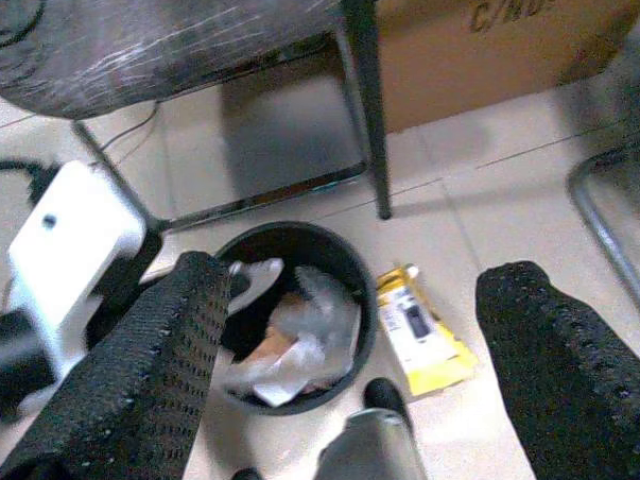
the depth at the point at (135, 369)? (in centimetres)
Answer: Close to 6.2 centimetres.
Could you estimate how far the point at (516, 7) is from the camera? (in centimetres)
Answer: Around 66.3 centimetres.
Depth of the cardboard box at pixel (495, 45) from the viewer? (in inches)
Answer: It's about 28.6 inches away.
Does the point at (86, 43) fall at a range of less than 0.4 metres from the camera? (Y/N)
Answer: N
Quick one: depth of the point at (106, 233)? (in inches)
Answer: That's 5.9 inches.
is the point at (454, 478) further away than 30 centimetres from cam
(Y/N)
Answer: Y
